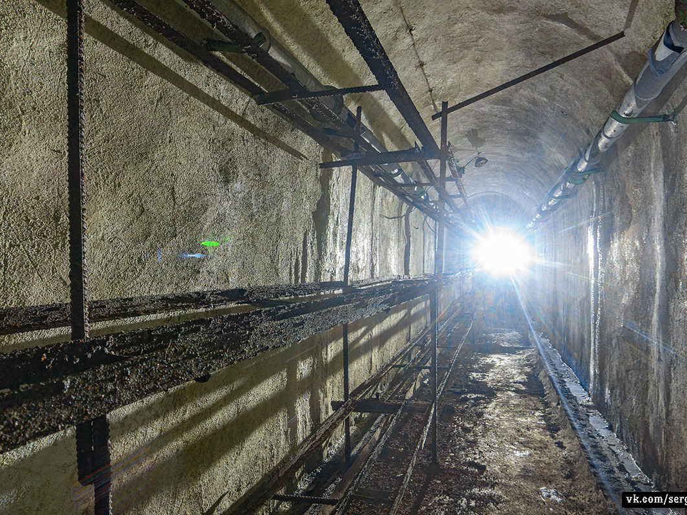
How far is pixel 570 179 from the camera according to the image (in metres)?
6.33

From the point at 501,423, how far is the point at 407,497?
2457mm

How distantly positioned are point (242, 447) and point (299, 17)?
332 centimetres

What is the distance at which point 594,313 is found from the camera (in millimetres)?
5976

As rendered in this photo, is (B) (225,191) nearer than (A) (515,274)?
Yes

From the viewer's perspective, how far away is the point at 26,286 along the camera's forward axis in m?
1.55

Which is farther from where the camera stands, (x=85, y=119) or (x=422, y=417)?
(x=422, y=417)

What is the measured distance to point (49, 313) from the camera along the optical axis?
1470mm

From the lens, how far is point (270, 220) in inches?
124

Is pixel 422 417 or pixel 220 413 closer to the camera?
pixel 220 413

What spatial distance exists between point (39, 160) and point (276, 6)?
2.03 m

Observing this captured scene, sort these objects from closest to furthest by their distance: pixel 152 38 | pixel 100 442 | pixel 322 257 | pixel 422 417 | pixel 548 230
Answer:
pixel 100 442 → pixel 152 38 → pixel 322 257 → pixel 422 417 → pixel 548 230

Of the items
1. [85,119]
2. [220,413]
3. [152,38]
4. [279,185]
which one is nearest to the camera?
[85,119]

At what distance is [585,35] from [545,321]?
955 cm

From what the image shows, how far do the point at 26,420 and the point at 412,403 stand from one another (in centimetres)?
398

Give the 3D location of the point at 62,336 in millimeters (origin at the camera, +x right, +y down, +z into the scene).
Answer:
(-1161, 327, 1619)

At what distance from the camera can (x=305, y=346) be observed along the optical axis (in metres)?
3.76

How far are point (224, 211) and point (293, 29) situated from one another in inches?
63.7

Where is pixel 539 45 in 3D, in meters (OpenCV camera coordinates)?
(2.20, -2.38, 4.20)

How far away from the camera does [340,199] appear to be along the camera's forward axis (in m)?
4.54

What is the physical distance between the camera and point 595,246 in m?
6.01

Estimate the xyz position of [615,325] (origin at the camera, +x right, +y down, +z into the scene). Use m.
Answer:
(3.64, 0.91, 4.95)

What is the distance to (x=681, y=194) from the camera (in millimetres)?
3187
